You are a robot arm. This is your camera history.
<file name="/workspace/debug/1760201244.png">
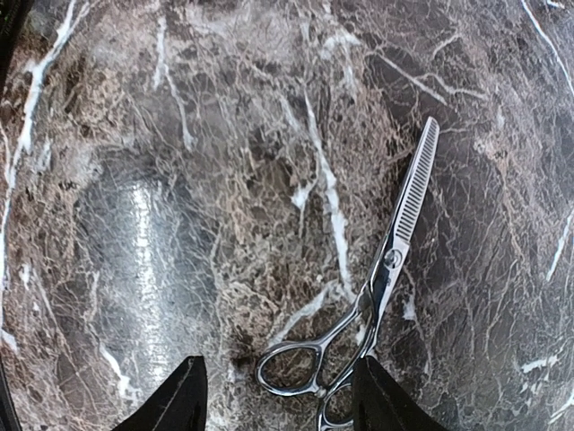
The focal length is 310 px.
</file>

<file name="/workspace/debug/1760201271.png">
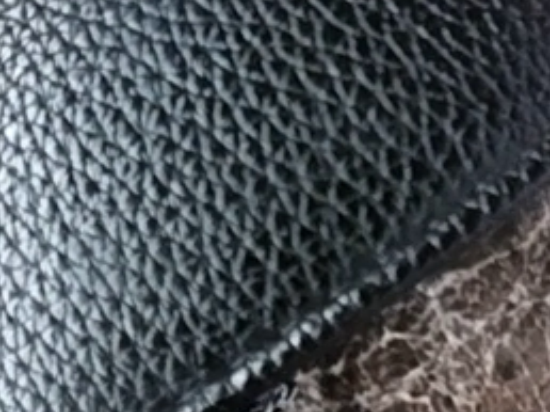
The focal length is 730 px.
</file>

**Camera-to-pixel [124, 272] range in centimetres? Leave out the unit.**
6.8

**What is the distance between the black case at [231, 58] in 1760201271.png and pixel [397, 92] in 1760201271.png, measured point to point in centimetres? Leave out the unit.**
1.6

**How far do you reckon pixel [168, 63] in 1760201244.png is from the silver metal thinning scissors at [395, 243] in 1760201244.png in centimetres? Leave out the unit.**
13.7

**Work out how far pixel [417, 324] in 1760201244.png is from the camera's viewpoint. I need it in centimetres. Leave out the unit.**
12.6

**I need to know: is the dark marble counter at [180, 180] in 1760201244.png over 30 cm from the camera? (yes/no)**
No

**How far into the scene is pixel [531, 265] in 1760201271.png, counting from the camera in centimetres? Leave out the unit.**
10.1

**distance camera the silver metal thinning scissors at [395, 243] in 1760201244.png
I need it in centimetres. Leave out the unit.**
12.9

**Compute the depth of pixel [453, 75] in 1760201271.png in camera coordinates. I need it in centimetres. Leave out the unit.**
6.8

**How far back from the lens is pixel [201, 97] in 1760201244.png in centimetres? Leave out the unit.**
13.1

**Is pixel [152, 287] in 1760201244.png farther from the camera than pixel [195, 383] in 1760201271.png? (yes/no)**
Yes

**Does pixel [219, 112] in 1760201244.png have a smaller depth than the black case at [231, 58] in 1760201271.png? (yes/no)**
No

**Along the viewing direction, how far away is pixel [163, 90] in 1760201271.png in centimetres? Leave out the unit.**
7.0

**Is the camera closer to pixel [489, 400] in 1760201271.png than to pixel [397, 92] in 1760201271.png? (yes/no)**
No

